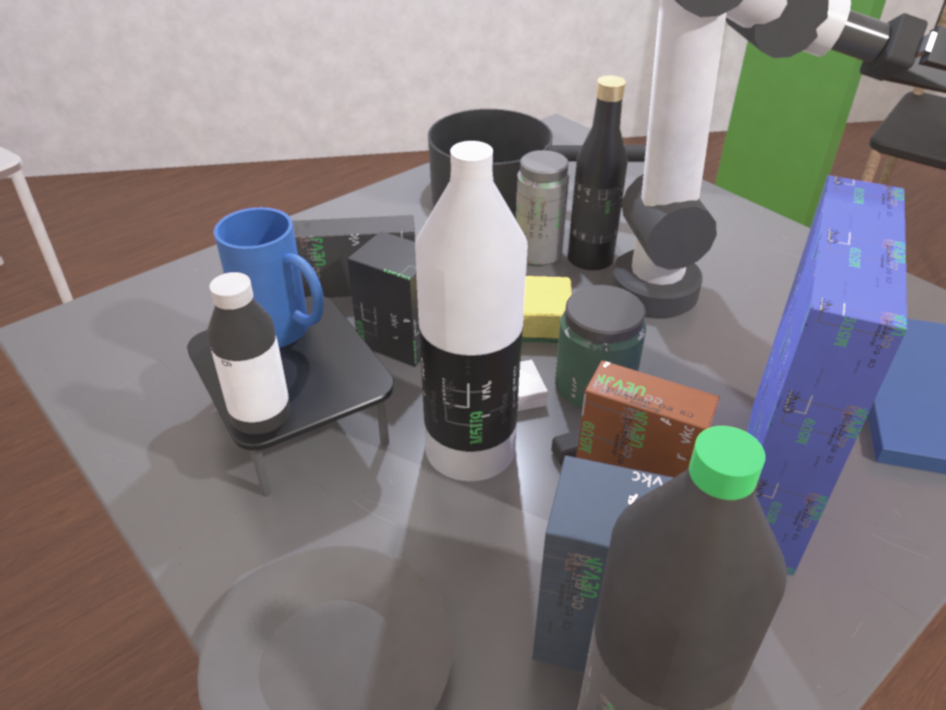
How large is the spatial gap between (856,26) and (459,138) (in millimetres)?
532

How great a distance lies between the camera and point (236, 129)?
2.874m

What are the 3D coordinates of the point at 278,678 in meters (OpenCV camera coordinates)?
(-0.145, 0.240, 0.595)

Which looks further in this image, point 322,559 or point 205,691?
point 322,559

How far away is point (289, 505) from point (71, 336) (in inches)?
14.68

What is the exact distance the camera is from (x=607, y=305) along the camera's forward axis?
30.57 inches

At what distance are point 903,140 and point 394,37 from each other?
1632mm

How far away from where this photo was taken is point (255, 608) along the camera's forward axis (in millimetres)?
628

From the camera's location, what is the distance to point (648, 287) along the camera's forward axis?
91.9 centimetres

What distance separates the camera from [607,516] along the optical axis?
0.518 m

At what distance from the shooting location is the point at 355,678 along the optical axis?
59.5cm

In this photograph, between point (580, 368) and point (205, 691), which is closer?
point (205, 691)

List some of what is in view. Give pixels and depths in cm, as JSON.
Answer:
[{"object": "mug", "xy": [271, 268], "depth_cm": 71.1}]

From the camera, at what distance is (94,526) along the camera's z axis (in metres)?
1.704

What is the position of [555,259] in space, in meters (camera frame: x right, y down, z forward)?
(0.104, -0.121, 1.009)

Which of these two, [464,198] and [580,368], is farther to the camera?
[580,368]

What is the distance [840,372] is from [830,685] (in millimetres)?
245

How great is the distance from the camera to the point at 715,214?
1111 millimetres
